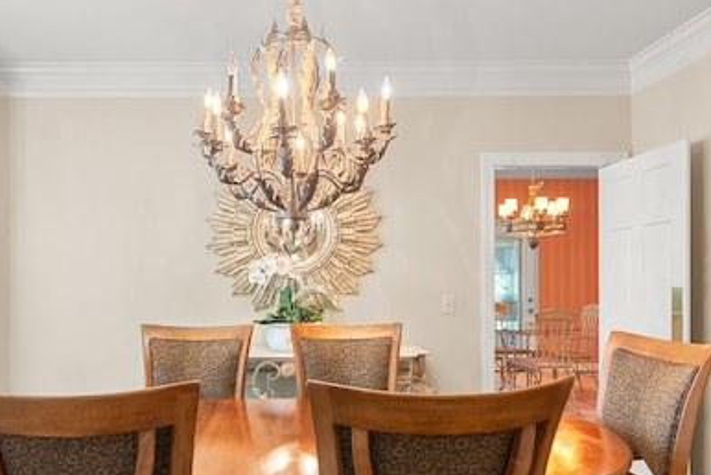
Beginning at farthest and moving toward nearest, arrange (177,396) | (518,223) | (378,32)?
1. (518,223)
2. (378,32)
3. (177,396)

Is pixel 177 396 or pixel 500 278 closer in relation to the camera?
pixel 177 396

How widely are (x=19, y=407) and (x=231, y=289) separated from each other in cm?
284

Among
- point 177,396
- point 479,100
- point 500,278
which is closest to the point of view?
point 177,396

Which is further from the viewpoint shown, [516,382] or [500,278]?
[500,278]

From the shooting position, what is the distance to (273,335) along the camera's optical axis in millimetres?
3478

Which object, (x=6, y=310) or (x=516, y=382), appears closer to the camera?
(x=6, y=310)

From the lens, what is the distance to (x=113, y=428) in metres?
1.05

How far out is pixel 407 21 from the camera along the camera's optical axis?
3388mm

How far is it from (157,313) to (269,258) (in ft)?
2.88

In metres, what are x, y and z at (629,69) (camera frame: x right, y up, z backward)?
(1.73, 1.06, -4.20)

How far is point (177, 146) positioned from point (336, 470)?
10.4 feet

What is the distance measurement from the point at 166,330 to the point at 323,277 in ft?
4.90

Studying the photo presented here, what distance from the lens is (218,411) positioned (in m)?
2.11

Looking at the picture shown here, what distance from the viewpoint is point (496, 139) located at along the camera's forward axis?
13.6 ft

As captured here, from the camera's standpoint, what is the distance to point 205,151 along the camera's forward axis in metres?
1.90

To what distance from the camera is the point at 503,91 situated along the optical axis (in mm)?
4146

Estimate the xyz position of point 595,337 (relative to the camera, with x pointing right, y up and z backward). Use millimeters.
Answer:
(2788, -1202, -7307)

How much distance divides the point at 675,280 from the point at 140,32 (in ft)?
10.7

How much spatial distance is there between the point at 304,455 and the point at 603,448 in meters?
0.84

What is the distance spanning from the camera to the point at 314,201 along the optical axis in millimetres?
2123

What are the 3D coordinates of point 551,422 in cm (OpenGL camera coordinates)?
(38, -36, -119)

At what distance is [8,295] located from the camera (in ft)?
12.1
